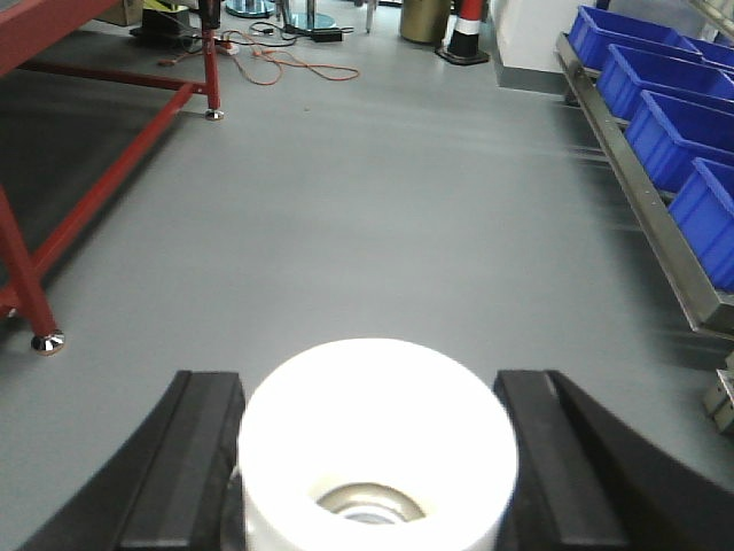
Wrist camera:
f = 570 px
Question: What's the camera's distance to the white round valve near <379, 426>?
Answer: Depth: 12.3 centimetres.

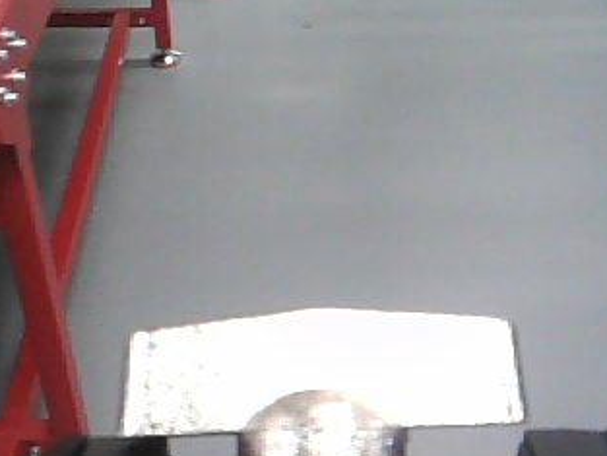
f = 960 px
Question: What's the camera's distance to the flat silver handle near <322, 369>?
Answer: Depth: 12.7 centimetres.

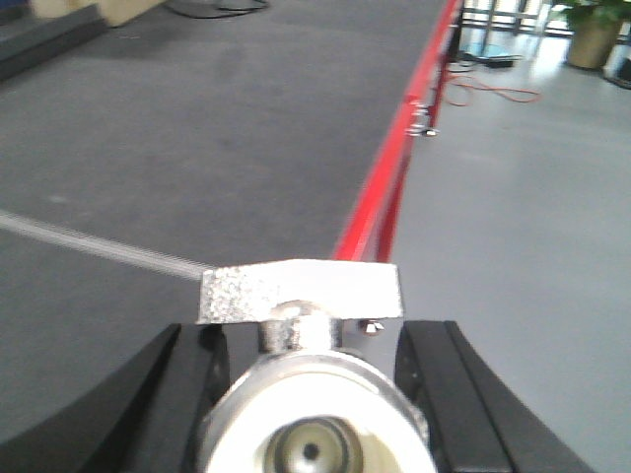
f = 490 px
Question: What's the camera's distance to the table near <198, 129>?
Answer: Depth: 83.3 centimetres.

